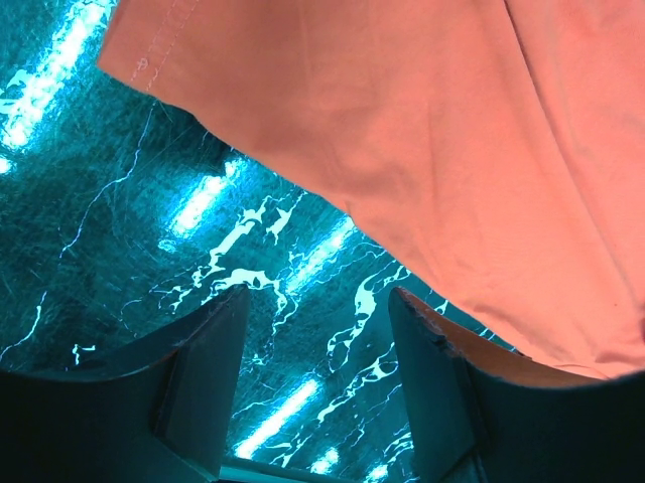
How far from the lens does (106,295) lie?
0.20m

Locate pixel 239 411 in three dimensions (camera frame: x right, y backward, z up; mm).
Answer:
(-62, -286, -122)

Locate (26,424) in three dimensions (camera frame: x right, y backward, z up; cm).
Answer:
(-3.3, -4.4, -2.0)

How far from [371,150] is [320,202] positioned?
1.49 inches

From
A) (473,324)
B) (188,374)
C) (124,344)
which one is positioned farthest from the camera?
(473,324)

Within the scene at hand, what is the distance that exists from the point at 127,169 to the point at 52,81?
0.137 feet

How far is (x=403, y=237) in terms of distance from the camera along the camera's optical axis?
0.767ft

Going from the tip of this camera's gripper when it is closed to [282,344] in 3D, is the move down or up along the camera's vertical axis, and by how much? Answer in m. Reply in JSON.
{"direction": "down", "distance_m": 0.047}

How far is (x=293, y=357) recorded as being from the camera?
0.889 feet

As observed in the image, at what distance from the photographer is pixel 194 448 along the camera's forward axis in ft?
0.29

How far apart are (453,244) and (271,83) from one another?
0.15 metres

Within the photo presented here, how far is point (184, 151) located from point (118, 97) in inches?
1.30

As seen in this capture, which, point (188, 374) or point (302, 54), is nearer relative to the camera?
point (188, 374)

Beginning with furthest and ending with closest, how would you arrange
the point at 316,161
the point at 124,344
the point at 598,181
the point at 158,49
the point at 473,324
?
the point at 473,324 > the point at 598,181 > the point at 124,344 > the point at 316,161 > the point at 158,49

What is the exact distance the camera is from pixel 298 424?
12.43 inches

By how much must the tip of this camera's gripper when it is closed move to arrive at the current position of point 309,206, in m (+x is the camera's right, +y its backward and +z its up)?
(-0.006, -0.061, 0.040)

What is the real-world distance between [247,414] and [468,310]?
179 millimetres

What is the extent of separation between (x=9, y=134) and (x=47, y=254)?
0.06 meters

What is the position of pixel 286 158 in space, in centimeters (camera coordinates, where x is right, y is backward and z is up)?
(-1.8, -18.8, 4.1)

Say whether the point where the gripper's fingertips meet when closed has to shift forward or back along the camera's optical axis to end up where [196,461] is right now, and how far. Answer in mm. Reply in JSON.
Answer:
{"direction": "back", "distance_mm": 57}

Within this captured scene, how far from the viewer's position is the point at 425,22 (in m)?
0.17

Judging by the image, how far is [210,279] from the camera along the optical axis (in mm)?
217

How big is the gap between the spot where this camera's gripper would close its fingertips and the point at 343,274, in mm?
94

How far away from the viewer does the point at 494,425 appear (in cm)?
6.2

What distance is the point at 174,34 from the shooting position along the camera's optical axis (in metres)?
0.15

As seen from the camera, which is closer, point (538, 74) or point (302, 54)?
point (302, 54)
